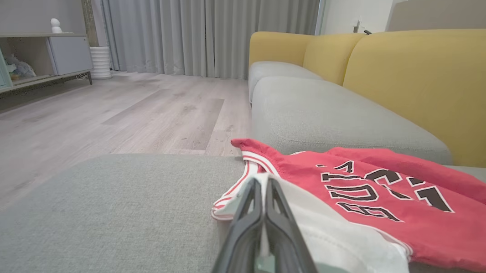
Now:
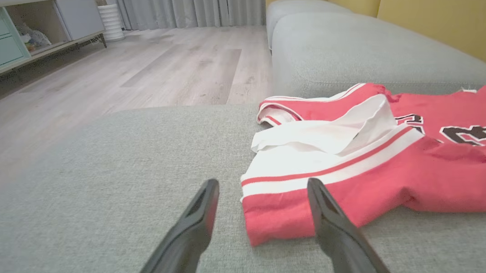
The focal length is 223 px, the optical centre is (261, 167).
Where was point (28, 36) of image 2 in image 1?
[13, 66]
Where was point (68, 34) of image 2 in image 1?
[55, 69]
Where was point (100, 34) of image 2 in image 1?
[88, 72]
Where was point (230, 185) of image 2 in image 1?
[209, 229]
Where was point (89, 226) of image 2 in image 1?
[83, 262]
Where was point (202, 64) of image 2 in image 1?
[185, 109]
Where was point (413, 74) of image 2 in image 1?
[367, 139]
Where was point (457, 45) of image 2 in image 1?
[406, 115]
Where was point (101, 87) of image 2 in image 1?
[82, 123]
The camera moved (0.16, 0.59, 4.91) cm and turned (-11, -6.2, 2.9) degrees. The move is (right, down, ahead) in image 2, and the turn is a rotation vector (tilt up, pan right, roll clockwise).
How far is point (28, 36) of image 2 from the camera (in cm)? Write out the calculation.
Same point in image 1: (13, 66)
Lens distortion: too large to triangulate
Depth ≈ 157.6 cm
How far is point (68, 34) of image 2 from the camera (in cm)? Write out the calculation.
Same point in image 1: (55, 69)
Lens distortion: too large to triangulate
Depth ≈ 177.3 cm
